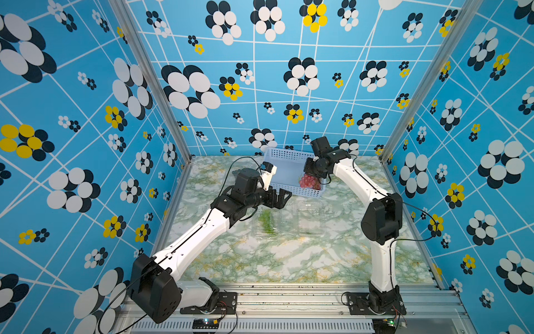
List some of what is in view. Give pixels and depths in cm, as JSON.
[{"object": "aluminium base rail frame", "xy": [260, 309], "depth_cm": 74.4}]
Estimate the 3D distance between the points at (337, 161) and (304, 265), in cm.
46.1
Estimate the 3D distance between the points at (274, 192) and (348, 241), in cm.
47.0
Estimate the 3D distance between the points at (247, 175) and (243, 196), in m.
0.063
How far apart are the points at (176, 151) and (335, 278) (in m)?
1.014
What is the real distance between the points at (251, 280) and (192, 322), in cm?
24.1
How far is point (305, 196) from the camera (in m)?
1.047
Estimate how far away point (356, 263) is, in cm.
84.7
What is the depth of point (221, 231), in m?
0.528
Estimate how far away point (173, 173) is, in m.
1.147
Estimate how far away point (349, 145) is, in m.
1.209
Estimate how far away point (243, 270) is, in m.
0.832
